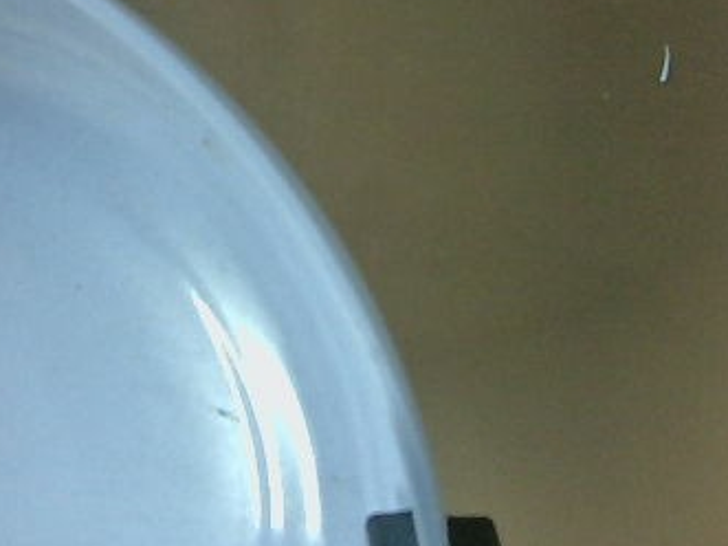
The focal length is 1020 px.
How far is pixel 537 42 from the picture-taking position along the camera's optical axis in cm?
23.7

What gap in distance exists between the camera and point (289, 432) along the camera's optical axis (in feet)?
0.50

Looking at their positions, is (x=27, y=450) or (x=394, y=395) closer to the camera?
(x=394, y=395)

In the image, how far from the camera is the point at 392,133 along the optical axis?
0.25m

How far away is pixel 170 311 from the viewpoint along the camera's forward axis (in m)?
0.15

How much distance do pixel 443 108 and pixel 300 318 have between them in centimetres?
11.3

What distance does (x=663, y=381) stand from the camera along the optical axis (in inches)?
10.28

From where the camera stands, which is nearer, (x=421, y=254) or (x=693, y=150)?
(x=693, y=150)

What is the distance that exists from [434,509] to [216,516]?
0.112 feet

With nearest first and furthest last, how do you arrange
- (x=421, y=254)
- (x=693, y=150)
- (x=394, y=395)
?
(x=394, y=395) < (x=693, y=150) < (x=421, y=254)

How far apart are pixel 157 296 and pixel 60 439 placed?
0.03 metres

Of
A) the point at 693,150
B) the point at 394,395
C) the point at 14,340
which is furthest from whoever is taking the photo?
the point at 693,150

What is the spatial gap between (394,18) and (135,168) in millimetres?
112

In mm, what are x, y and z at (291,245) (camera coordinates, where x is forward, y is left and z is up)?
(146, 10, 4)

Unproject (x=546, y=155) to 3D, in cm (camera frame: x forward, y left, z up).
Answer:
(24.6, -4.4, 2.8)

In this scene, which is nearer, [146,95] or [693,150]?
[146,95]

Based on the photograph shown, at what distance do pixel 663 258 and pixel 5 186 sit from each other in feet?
0.52

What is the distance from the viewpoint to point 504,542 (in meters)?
0.29

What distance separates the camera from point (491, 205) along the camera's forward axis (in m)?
0.25

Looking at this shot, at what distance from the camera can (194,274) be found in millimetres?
151

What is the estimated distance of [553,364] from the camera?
0.27 meters

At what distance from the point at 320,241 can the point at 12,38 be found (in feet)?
0.17

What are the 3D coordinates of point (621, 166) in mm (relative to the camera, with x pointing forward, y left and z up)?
(243, -61, 25)
